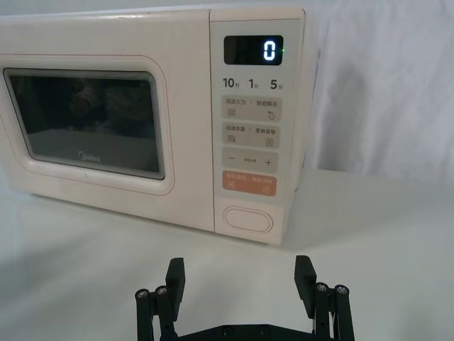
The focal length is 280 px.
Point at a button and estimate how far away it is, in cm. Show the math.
Pixel: (248, 219)
Edge pixels: (223, 214), (272, 224)
Size in the image = sqrt((272 - 223)^2 + (224 - 214)^2) = 50 px
True size ≈ 5.6 cm
Depth = focal length * true size / size in the image = 280 * 5.6 / 50 = 31.4 cm
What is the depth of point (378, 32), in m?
0.497
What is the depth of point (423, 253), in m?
0.328
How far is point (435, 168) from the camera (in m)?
0.547
